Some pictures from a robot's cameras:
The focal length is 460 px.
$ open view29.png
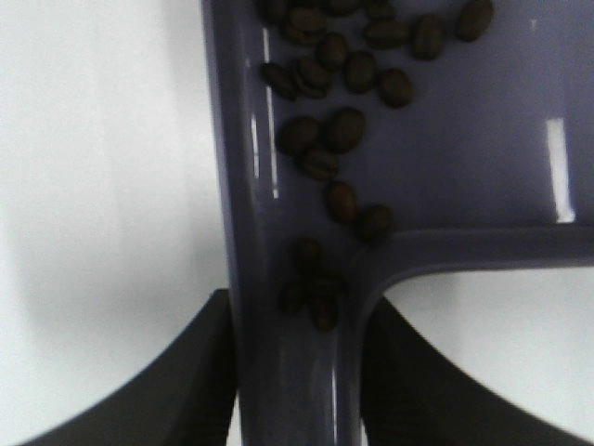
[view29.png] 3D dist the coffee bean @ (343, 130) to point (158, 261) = 0.06m
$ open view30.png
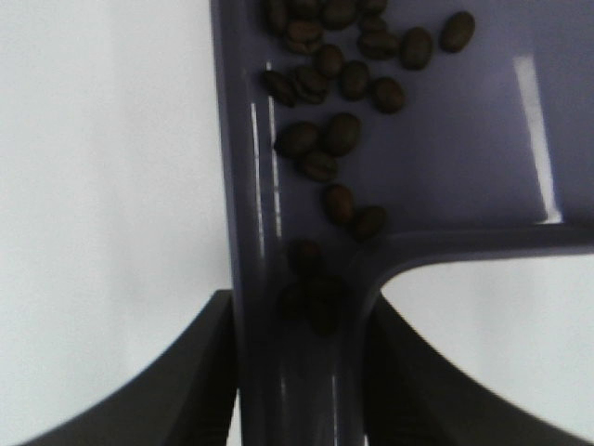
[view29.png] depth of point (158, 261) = 0.13m
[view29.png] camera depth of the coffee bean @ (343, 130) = 0.11m
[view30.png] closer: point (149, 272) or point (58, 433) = Point (58, 433)
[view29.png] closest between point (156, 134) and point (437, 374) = Point (437, 374)
